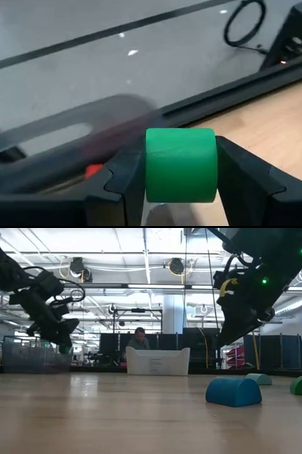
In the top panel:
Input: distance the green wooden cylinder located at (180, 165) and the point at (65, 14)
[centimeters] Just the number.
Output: 178
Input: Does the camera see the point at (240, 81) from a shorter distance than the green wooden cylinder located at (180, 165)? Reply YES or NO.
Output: NO
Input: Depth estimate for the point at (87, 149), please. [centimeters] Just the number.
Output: 17
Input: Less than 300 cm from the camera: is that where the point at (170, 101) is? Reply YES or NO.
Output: YES
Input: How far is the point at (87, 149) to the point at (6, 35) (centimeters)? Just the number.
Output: 170
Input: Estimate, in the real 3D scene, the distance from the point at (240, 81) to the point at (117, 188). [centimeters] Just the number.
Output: 19
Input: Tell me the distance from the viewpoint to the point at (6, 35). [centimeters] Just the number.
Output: 152
